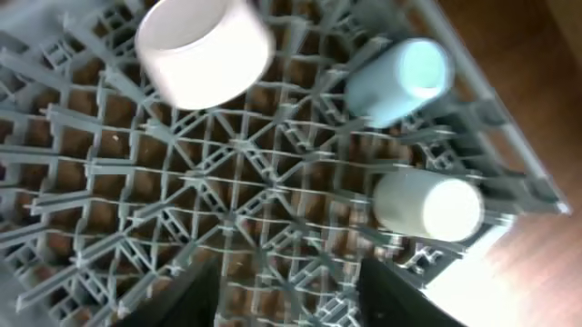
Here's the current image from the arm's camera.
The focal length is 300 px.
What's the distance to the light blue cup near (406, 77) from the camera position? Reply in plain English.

Estimated at 26.2 cm.

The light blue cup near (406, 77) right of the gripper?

Yes

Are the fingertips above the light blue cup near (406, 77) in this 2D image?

No.

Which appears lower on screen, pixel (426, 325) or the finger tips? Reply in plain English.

In the picture, pixel (426, 325) appears lower than the finger tips.

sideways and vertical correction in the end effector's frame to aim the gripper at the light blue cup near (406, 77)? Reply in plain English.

Move 10.4 cm to the right and 3.2 cm up.

